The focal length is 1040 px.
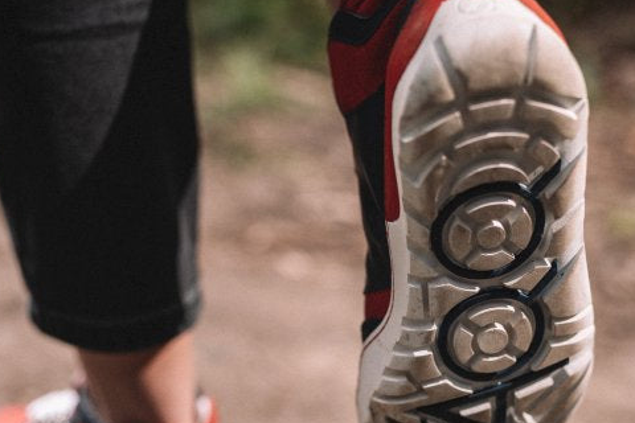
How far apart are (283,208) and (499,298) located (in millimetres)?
1991

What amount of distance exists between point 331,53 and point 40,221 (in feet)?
1.22

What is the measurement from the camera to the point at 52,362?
208 centimetres

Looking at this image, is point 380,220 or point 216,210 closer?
point 380,220

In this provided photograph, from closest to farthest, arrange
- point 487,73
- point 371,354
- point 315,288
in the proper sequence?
point 487,73 < point 371,354 < point 315,288

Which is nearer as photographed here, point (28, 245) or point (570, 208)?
point (570, 208)

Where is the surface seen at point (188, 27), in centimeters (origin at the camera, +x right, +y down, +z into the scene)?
(-16, -23, 128)

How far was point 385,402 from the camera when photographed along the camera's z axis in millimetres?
1013

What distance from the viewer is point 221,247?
8.75ft

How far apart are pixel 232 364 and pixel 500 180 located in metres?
1.32

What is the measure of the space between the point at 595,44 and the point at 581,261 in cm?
335

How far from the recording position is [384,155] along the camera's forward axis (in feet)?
3.14

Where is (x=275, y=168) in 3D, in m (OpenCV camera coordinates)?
(-0.13, -0.13, 3.19)

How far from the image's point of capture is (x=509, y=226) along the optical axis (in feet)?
3.09

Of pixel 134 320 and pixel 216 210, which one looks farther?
pixel 216 210

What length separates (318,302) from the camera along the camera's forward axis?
8.03 feet

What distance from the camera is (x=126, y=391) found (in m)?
1.29

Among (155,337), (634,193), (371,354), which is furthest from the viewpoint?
(634,193)

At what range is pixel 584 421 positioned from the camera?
2.03 m

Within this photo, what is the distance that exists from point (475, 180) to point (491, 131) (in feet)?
0.15

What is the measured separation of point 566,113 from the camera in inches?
35.7

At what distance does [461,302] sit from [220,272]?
1612mm

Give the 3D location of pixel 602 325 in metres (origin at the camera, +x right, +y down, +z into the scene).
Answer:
(0.67, 0.27, 2.43)
